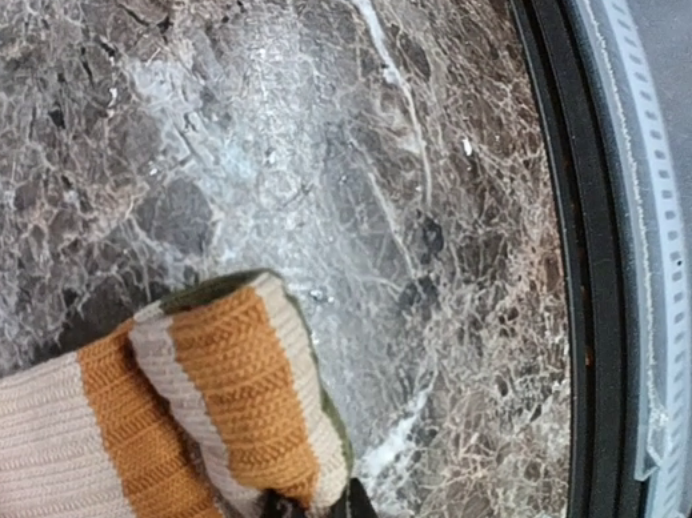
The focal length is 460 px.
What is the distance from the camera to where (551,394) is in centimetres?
14.8

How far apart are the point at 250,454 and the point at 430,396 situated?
0.06 metres

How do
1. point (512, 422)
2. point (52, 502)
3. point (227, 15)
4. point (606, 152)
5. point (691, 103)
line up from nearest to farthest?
point (52, 502)
point (227, 15)
point (512, 422)
point (606, 152)
point (691, 103)

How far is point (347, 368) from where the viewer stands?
111mm

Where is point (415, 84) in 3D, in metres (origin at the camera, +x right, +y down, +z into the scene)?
(0.021, -0.052, 0.129)

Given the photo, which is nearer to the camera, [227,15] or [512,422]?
[227,15]

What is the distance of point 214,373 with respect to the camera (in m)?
0.07

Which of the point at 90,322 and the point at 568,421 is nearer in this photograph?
the point at 90,322

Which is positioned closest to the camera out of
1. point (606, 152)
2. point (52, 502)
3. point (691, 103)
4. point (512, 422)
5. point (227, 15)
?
point (52, 502)

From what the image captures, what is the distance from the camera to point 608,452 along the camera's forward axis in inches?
6.61

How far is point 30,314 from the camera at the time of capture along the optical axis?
77mm

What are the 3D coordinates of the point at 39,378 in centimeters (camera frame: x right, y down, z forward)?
(-5.9, 2.4, 7.3)

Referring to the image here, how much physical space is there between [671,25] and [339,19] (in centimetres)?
31.0

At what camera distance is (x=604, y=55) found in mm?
184

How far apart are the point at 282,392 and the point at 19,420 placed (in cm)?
5.4

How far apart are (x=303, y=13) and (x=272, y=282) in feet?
0.27

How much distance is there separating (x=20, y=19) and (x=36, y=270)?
2.38 inches

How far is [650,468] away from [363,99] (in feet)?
0.73

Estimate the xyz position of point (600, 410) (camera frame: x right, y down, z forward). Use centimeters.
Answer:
(10.7, 6.3, 16.4)

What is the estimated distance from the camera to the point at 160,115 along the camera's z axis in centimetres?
9.3

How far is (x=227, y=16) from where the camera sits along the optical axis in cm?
10.2

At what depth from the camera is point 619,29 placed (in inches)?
7.99

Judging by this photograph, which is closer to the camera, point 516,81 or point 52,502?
point 52,502
